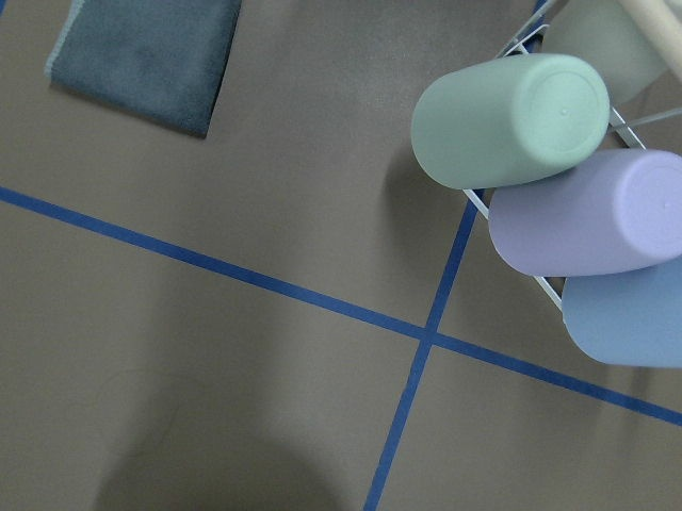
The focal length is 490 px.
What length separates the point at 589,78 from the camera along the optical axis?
9.09 inches

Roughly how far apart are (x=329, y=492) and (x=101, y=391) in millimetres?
192

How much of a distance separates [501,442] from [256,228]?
255mm

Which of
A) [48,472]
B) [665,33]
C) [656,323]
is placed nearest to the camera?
[665,33]

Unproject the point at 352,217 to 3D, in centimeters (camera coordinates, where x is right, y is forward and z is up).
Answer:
(0.8, 38.4, 2.8)

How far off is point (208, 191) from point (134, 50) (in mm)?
118

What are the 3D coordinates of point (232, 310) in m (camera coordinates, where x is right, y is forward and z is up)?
(-0.084, 0.380, -0.044)

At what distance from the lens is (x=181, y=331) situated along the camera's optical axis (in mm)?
379

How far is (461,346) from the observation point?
0.39 metres

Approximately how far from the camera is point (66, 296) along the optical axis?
0.38m

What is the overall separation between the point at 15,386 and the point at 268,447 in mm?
198

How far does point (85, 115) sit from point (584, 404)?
1.475 feet

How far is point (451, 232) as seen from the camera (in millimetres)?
387

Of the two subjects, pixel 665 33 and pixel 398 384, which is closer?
pixel 665 33

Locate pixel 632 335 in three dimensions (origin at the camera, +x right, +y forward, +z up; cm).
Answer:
(16.4, 27.8, -4.6)

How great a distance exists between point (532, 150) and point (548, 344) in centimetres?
20.9

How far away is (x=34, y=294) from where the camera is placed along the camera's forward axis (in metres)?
0.37

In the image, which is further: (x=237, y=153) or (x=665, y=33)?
(x=237, y=153)

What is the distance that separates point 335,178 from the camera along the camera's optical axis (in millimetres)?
384

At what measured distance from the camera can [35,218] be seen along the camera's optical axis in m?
0.38

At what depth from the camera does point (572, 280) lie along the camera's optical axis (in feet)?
1.05

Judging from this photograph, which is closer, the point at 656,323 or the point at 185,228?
the point at 656,323

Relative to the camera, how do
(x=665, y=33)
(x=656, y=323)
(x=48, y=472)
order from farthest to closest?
(x=48, y=472) > (x=656, y=323) > (x=665, y=33)
